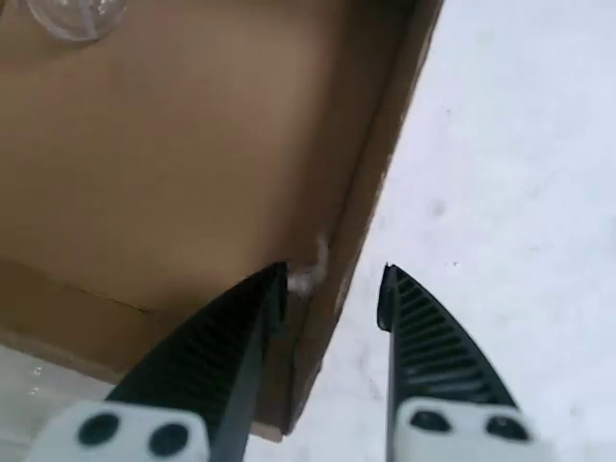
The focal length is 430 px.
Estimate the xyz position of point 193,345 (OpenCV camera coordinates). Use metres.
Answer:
(-0.028, 0.026, 0.099)

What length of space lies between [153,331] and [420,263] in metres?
0.107

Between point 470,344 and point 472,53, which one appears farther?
point 472,53

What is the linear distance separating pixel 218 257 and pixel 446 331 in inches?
4.12

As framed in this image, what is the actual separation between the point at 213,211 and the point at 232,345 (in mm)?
89

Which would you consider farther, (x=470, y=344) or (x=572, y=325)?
(x=572, y=325)

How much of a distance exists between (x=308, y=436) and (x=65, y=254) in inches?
4.85

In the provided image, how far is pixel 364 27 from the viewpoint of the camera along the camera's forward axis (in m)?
0.179

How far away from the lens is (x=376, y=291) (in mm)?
177

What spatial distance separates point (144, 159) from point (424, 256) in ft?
0.399

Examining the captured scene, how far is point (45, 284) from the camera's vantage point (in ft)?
0.565

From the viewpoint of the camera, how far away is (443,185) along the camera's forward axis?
0.584 feet

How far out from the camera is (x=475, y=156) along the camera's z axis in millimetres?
178

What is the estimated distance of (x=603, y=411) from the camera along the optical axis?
6.98 inches

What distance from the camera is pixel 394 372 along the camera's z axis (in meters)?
0.092

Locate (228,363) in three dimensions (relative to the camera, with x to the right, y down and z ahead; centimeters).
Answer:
(-1.9, 2.9, 9.5)

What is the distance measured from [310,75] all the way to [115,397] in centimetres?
14.2

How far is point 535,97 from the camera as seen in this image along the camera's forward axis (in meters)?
0.179

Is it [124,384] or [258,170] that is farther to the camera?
[258,170]

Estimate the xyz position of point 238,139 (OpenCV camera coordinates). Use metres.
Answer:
(-0.032, -0.038, 0.180)

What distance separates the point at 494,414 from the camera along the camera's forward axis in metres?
0.079
